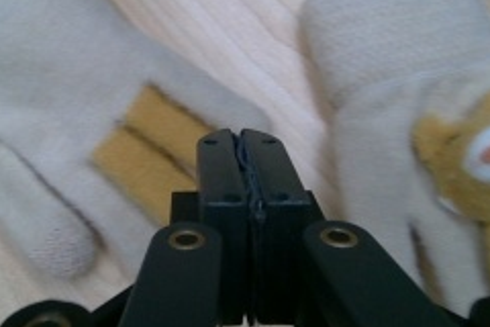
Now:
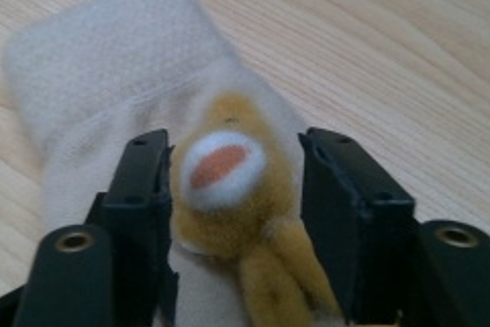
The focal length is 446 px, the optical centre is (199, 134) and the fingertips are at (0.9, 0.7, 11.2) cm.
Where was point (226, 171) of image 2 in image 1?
out of view
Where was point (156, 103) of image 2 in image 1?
[438, 81]
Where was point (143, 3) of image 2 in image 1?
out of view
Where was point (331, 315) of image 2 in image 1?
out of view
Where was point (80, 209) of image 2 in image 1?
[371, 151]
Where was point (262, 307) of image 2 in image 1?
out of view
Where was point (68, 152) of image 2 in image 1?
[362, 103]
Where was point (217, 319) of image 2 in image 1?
[466, 263]
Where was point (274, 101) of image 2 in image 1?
out of view
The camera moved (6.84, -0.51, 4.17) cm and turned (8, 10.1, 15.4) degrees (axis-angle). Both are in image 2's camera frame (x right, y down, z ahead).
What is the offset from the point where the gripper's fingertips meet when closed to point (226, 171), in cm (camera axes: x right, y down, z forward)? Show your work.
Match in image 1: out of view, so can't triangulate
Depth by eye ≈ 11.8 cm
Right of the camera = (x - centre x) · depth / focal length = (226 - 199) · 11.8 / 446 = 0.7 cm
Down from the camera = (y - centre y) · depth / focal length = (171 - 134) · 11.8 / 446 = 1.0 cm
Offset = (right, down, depth) - fingertips = (0.7, 1.0, 11.8) - (0.9, 0.7, 11.2) = (-0.2, 0.3, 0.6) cm
Is that point where the fingertips would close? yes
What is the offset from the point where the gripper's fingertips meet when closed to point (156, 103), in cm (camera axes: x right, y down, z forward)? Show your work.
Match in image 1: (438, 81)
Lens distortion: small
With the camera's turn undone = (438, 81) rotated by (-8, -10.1, -15.4) degrees = (330, 98)
Shift in x = 330 - 156 = 174 px
Pixels from centre = 330 - 199 = 131 px
Depth = (focal length · move right - pixels from centre · move ahead) / shift = (446 · 6.84 - 131 · 4.17) / 174 = (3050.64 - 546.27) / 174 = 2504.37 / 174 = 14.4 cm
Right of the camera = (x - centre x) · depth / focal length = (156 - 199) · 14.4 / 446 = -1.4 cm
Down from the camera = (y - centre y) · depth / focal length = (103 - 134) · 14.4 / 446 = -1.0 cm
Offset = (right, down, depth) - fingertips = (-1.4, -1.0, 14.4) - (0.9, 0.7, 11.2) = (-2.3, -1.7, 3.2) cm
Is that point where the fingertips would close? no
